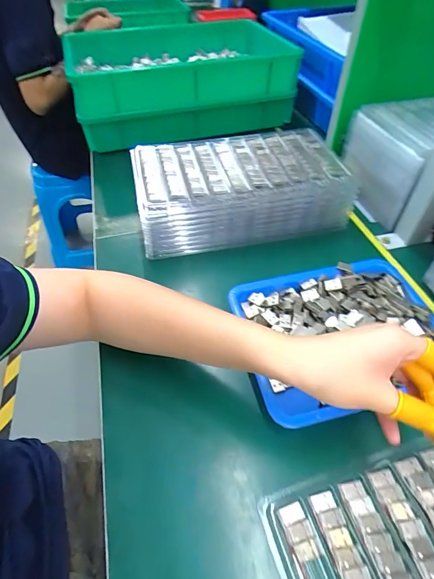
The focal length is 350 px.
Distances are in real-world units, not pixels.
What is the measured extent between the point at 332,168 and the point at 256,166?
0.353ft

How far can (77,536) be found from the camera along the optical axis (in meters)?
0.37

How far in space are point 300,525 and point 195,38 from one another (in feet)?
2.85

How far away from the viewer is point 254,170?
503 millimetres

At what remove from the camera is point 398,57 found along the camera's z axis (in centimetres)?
64.7

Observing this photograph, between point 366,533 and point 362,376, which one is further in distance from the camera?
point 366,533

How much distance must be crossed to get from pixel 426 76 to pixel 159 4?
769mm

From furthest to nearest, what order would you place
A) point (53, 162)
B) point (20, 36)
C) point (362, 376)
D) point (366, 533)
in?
point (53, 162) → point (20, 36) → point (366, 533) → point (362, 376)

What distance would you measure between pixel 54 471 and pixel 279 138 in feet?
1.84

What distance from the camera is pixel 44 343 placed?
337 millimetres

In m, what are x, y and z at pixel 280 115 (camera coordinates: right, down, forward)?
(0.135, -0.369, 0.735)

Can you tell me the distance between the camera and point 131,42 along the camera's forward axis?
0.77 meters

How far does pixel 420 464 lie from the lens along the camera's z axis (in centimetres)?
30.1

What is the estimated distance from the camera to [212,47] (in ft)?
2.56

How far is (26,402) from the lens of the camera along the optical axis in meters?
1.16

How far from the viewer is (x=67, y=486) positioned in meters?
0.40

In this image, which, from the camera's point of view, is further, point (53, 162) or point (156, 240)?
point (53, 162)

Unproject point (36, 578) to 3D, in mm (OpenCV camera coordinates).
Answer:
(-174, 279, 335)

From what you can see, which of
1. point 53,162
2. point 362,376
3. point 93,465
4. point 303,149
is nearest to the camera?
point 362,376

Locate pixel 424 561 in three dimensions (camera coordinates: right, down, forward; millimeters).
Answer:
(153, 201, 256)

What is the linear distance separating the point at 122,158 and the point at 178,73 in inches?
8.20

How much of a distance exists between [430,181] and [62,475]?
0.58m

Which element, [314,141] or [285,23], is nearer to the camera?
[314,141]
